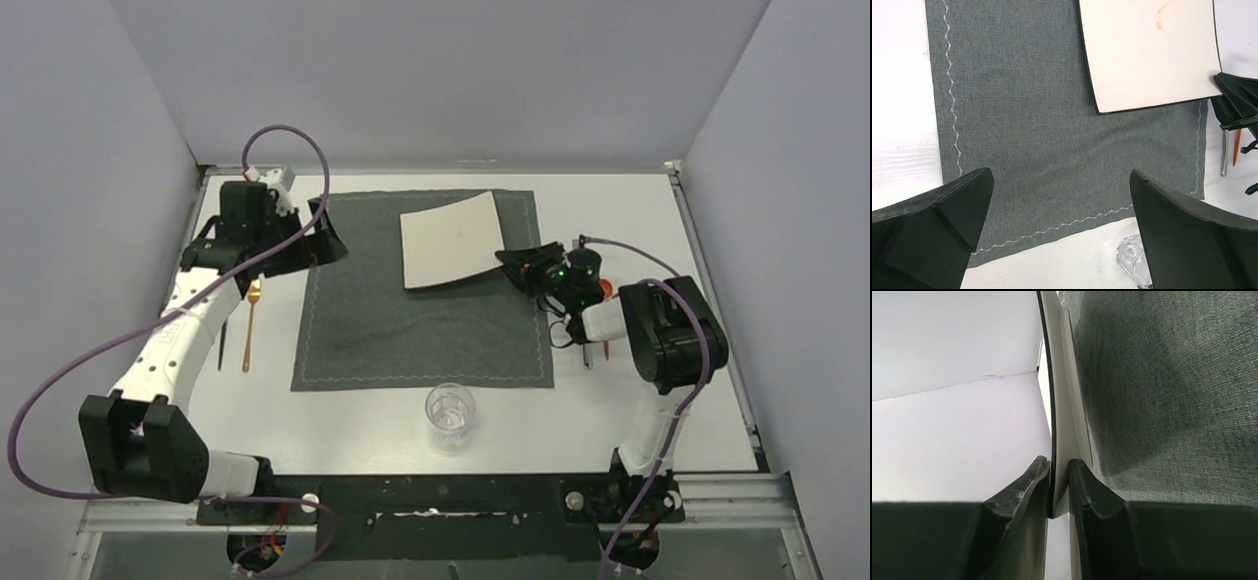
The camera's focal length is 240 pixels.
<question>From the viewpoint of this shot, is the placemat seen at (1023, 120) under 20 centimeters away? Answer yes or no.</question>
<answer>No.</answer>
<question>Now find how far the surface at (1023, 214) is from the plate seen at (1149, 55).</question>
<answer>~30.5 centimeters.</answer>
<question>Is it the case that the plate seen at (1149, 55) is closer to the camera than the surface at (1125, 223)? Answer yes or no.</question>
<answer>Yes.</answer>
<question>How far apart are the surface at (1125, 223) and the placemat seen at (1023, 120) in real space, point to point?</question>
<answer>~26.1 centimeters.</answer>
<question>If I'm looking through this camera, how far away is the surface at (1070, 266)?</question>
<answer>~38.5 centimeters.</answer>
